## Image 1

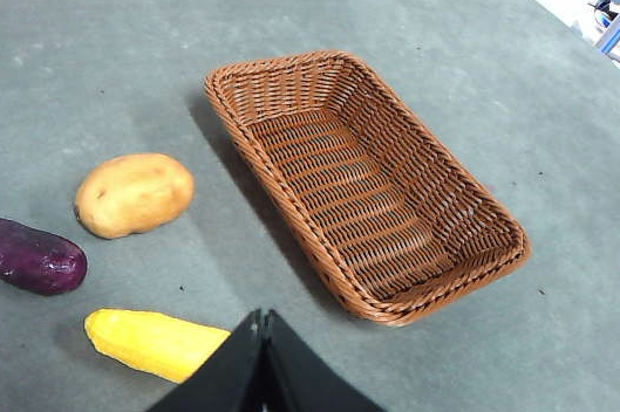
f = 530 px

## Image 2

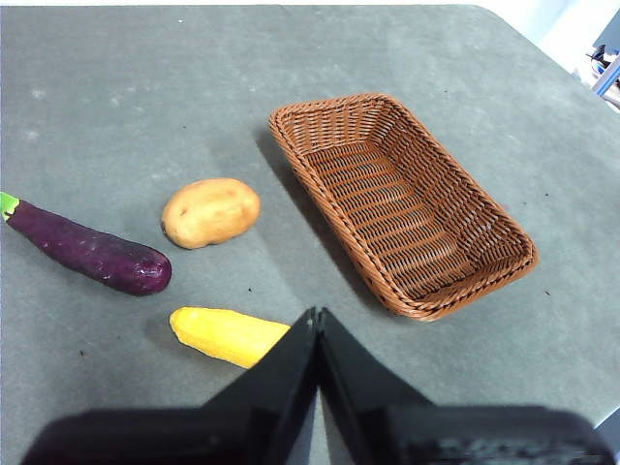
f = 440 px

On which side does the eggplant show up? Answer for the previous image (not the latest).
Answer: Left.
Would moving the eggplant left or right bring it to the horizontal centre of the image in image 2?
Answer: Right.
